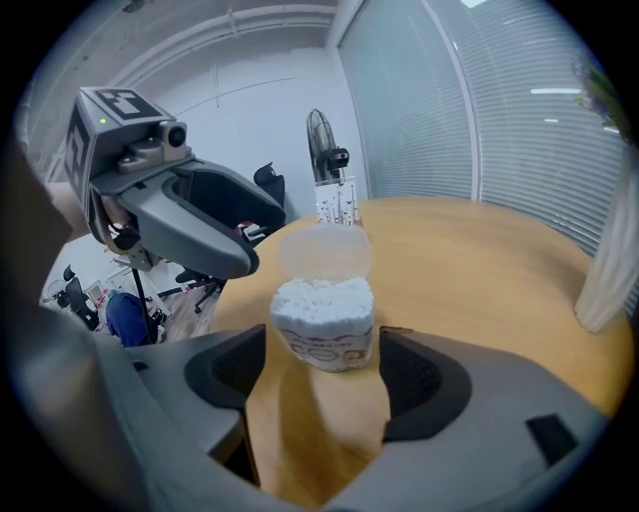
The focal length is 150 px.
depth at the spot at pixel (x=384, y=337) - 0.07 m
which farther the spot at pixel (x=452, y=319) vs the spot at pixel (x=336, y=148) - the spot at pixel (x=336, y=148)
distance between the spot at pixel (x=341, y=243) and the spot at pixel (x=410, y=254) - 0.21 m
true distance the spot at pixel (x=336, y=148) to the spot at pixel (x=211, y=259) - 1.31 m
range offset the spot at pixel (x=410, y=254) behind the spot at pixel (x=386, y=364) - 0.19 m
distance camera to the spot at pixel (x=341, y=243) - 0.11 m
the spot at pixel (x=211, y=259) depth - 0.07 m
